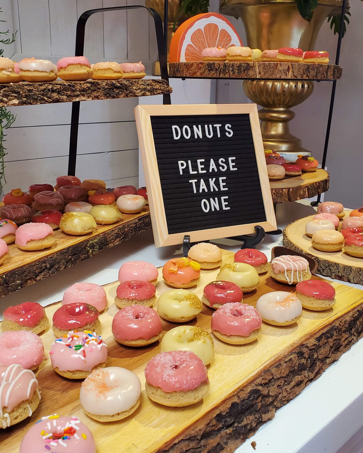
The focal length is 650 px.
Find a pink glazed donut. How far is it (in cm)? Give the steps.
Location: (236, 323)
Edges: (211, 322), (261, 324)
Size in the image = √((261 - 211)² + (324 - 322)²) = 50 px
Physical size ≈ 6.4 cm
Distance = focal length · physical size / size in the image = 650 · 6.4 / 50 = 83.2 cm
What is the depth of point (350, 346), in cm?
92.1
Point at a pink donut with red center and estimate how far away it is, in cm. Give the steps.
Location: (137, 325)
Edges: (112, 325), (162, 325)
Size in the image = 162 - 112 = 50 px
Physical size ≈ 6.3 cm
Distance = focal length · physical size / size in the image = 650 · 6.3 / 50 = 81.9 cm
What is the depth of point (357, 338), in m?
0.94
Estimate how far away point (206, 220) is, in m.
1.13
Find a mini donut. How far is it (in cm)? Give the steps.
Location: (176, 378)
Edges: (145, 377), (208, 380)
Size in the image = √((208 - 145)² + (380 - 377)²) = 63 px
Physical size ≈ 7.1 cm
Distance = focal length · physical size / size in the image = 650 · 7.1 / 63 = 73.3 cm
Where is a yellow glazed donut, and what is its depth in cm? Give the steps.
Location: (189, 342)
Edges: (164, 335), (214, 348)
Size in the image = √((214 - 164)² + (348 - 335)²) = 52 px
Physical size ≈ 6.3 cm
Distance = focal length · physical size / size in the image = 650 · 6.3 / 52 = 78.8 cm
